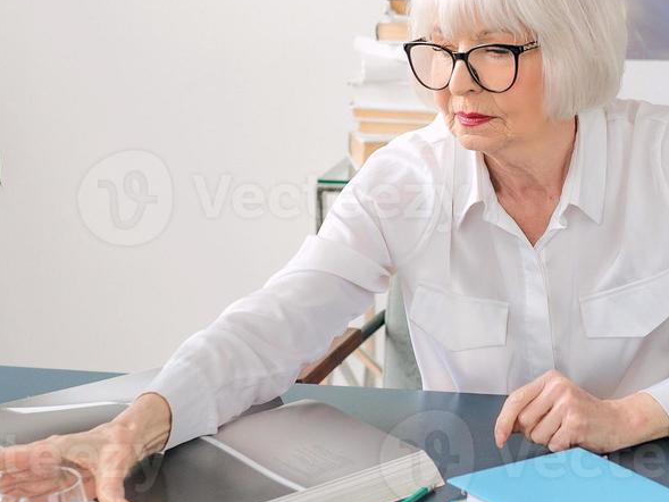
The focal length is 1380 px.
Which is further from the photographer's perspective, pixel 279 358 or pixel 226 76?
pixel 226 76

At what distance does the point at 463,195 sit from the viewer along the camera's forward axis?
1807 mm

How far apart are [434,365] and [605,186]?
0.34m

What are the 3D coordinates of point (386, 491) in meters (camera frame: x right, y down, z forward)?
(0.05, 0.22, 1.26)

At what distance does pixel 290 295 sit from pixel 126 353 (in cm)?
150

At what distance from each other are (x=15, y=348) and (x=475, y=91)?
177cm

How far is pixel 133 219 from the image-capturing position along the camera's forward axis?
10.0ft

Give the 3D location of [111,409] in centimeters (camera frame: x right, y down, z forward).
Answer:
(-23, 16, 142)

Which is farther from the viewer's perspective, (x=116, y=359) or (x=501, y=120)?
(x=116, y=359)

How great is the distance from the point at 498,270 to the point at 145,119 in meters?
1.35

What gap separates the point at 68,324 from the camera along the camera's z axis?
3135 mm

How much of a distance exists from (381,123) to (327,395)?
38.7 inches

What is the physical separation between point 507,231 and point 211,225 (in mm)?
1294

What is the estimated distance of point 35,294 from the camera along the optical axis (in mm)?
3140

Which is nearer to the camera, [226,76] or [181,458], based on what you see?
[181,458]

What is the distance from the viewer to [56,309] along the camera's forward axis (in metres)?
3.14

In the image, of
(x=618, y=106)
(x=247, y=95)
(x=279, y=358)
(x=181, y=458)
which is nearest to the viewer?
(x=181, y=458)

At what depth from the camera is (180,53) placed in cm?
294

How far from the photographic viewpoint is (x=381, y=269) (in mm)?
1815

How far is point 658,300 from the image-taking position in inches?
70.4

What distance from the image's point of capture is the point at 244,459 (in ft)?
4.34

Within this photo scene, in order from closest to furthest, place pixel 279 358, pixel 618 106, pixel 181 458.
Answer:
pixel 181 458 < pixel 279 358 < pixel 618 106

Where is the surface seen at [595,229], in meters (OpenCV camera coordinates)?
(0.35, -0.03, 1.81)
